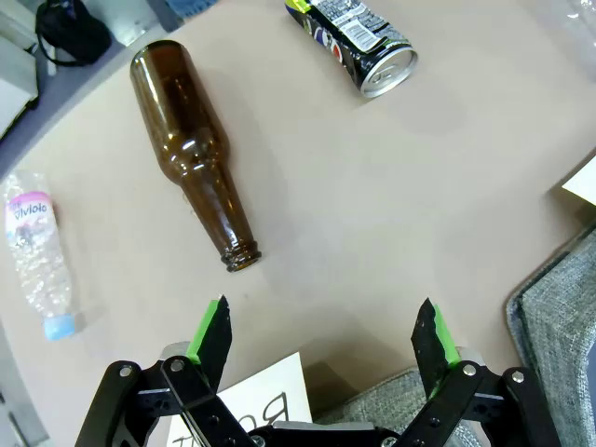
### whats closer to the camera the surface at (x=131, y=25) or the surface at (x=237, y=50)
The surface at (x=237, y=50).

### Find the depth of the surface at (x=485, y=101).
24.7 cm.

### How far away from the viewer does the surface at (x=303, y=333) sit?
23.8 cm.

